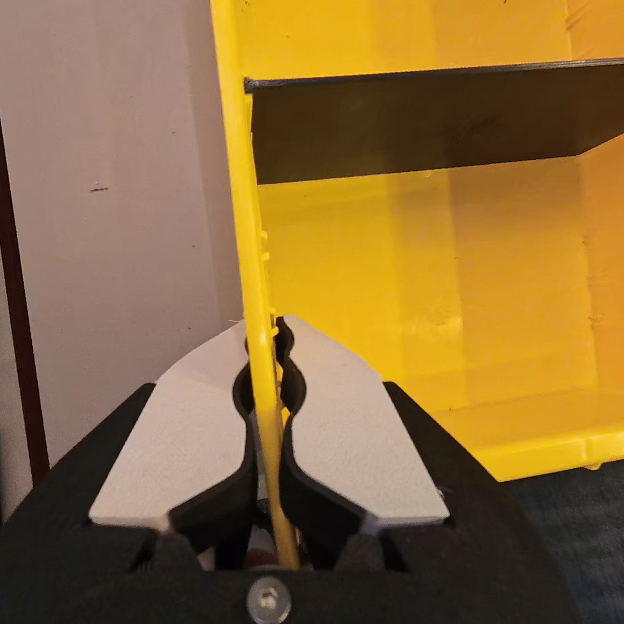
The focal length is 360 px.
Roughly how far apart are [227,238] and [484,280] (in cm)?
14.0

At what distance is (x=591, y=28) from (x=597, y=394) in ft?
0.62

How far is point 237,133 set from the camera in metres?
0.10

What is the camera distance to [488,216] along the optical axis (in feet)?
0.70

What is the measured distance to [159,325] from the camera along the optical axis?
176 millimetres

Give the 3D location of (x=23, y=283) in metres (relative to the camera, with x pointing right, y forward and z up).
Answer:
(-0.150, 0.173, 0.014)

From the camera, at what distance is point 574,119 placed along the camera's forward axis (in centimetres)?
17.6

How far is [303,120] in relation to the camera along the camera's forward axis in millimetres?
134

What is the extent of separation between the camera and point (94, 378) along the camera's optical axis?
0.546 feet

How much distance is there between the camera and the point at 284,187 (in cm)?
18.8

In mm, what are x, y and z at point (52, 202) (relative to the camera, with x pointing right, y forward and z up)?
(-127, 168, 53)

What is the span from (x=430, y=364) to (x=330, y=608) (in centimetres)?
17.0

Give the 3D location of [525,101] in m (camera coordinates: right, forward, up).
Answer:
(0.077, 0.153, 0.076)

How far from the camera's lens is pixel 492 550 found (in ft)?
0.19

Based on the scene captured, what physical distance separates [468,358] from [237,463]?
172 mm

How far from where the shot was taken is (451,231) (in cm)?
20.8
